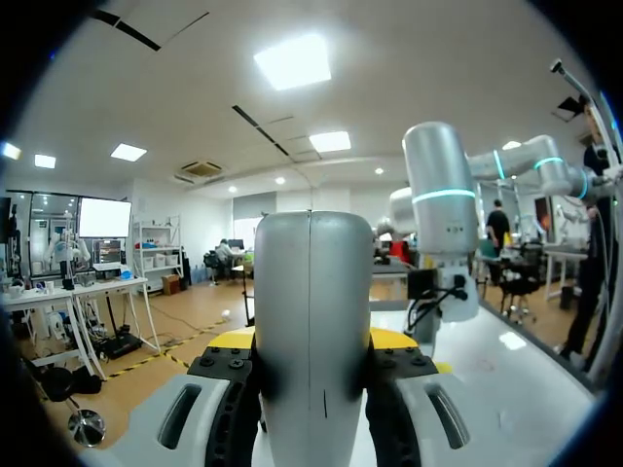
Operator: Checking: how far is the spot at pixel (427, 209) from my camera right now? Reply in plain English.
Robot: The spot at pixel (427, 209) lies at roughly 238 mm from the camera.
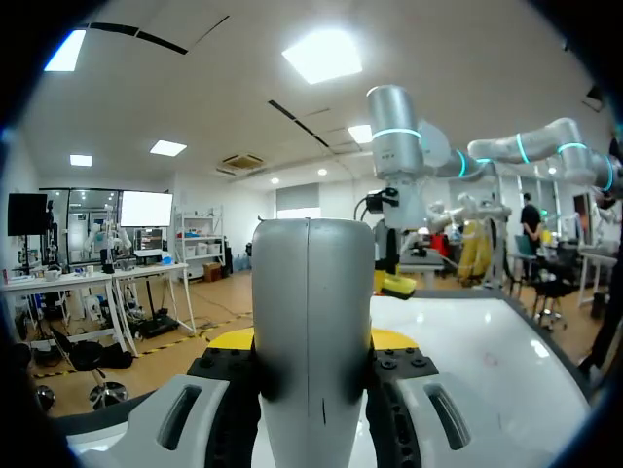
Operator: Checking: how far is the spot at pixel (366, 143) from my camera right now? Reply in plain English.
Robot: The spot at pixel (366, 143) lies at roughly 3458 mm from the camera.
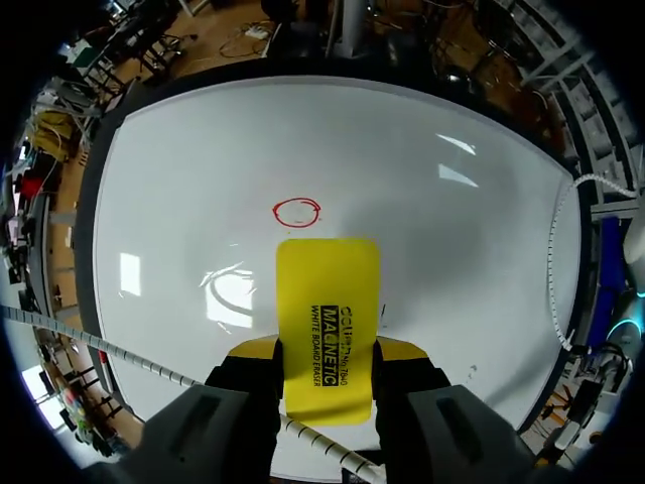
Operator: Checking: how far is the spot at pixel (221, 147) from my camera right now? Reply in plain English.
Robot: The spot at pixel (221, 147) lies at roughly 186 mm from the camera.
